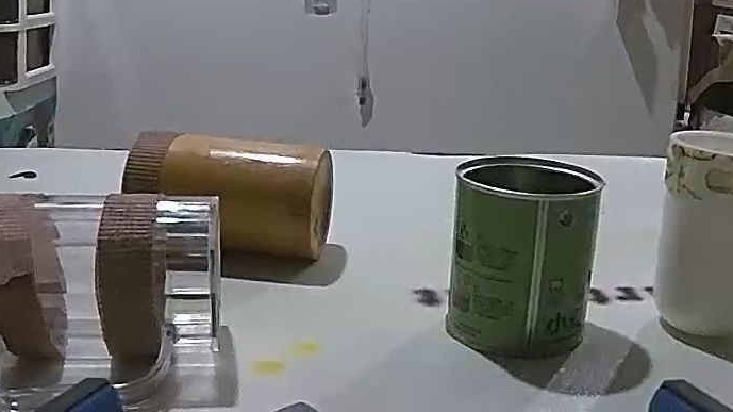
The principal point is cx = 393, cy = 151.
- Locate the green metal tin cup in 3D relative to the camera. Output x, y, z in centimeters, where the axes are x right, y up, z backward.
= (6.7, -2.6, -36.3)
